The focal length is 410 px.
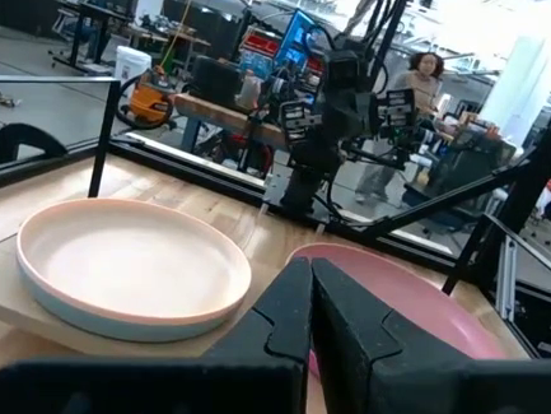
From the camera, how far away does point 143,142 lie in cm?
80.7

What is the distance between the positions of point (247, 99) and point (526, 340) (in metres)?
1.59

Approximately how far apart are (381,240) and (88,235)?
52.1cm

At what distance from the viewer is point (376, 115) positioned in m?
0.57

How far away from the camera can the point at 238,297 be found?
326mm

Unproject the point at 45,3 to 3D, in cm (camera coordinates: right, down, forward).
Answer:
(-262.6, -232.2, 463.8)

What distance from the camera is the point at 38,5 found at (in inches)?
183.03

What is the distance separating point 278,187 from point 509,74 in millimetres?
4239

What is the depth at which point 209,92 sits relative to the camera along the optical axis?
1845 millimetres

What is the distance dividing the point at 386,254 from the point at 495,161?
2.64 m

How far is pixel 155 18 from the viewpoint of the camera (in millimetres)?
4458

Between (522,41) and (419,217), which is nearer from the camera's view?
(419,217)

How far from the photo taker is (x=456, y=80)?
4.30 m

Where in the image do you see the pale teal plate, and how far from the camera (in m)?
(140, 329), 0.270 m

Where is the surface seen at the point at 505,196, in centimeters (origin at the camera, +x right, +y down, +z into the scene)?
(40.1, -1.8, 71.1)

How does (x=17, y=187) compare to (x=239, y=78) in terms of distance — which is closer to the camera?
(x=17, y=187)

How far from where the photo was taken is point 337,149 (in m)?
0.71

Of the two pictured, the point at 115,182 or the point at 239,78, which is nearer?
the point at 115,182
